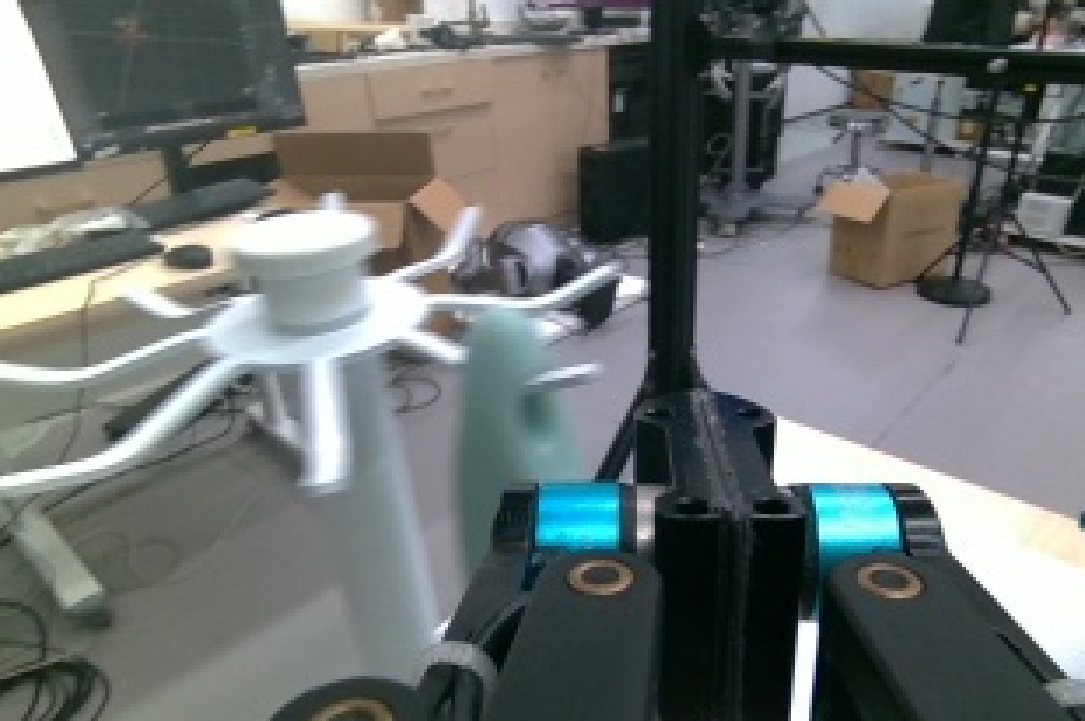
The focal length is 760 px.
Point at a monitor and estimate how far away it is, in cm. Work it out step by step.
Location: (173, 75)
Edge pixels: (57, 94), (299, 94)
Size in the image = 299 - 57 = 242 px
Real size ~ 49.2 cm
Distance from the camera = focal length * real size / size in the image = 760 * 49.2 / 242 = 154.5 cm
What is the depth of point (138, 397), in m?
2.263
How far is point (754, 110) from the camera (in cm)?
382.0
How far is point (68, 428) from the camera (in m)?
2.123
